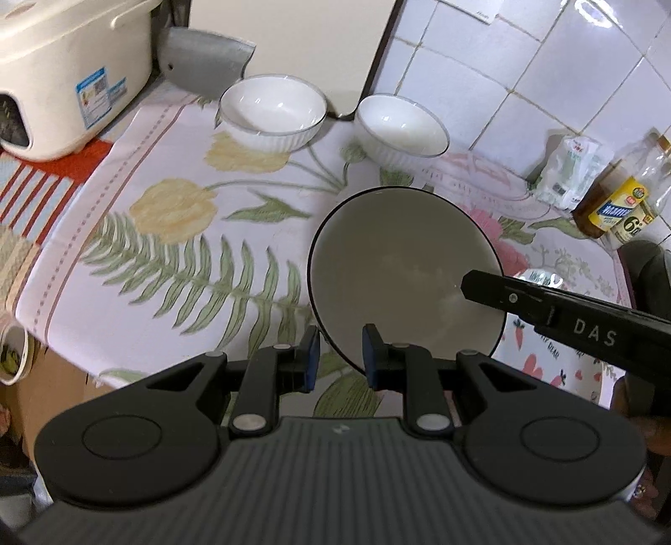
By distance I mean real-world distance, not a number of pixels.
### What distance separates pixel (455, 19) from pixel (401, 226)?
330 mm

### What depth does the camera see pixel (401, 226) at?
182 mm

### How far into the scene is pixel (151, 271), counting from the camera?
247 mm

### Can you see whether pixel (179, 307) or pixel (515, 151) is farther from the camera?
pixel (515, 151)

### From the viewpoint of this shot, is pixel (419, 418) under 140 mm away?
yes

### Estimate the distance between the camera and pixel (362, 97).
376 mm

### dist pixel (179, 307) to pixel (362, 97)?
334 mm

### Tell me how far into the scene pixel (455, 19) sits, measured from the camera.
293 mm

